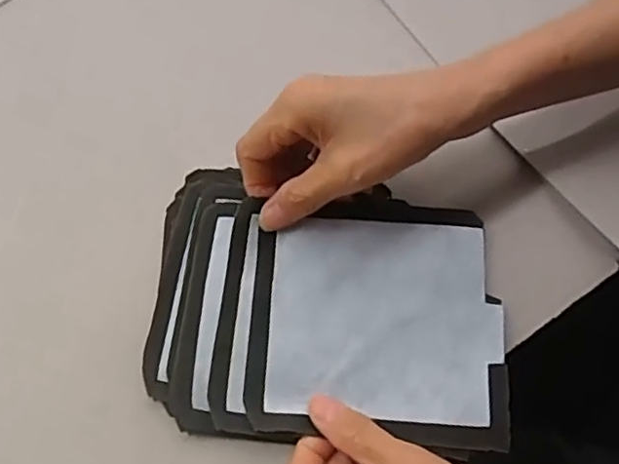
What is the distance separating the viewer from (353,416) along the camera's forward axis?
1.053 feet

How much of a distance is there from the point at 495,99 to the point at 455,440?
0.17 m

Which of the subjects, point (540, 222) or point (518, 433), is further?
point (518, 433)

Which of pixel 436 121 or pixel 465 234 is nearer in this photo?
pixel 436 121

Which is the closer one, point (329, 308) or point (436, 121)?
point (436, 121)

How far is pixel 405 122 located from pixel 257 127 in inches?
3.01

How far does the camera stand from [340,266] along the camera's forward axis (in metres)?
0.35

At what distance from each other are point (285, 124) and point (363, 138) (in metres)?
0.04

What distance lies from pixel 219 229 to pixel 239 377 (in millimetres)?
83

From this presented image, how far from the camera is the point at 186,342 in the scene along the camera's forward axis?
13.85 inches

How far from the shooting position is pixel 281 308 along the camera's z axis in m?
0.35

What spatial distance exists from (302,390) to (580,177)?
0.20 meters

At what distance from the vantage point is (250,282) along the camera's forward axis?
354 millimetres

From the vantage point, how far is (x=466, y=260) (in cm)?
35.2

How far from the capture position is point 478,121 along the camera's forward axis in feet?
1.02

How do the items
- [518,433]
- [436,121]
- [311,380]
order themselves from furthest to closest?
[518,433] → [311,380] → [436,121]

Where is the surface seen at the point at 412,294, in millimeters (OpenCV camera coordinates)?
(56, 34, 348)

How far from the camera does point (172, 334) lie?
0.36m

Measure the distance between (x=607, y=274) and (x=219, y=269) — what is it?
219 mm

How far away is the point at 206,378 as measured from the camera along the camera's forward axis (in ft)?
1.13

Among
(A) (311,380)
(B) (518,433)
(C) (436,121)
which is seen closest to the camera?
(C) (436,121)

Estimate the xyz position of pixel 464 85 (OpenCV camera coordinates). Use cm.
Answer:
(7.5, -7.1, 30.7)

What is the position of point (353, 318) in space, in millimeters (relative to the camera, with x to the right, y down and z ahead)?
(24, 47, 345)
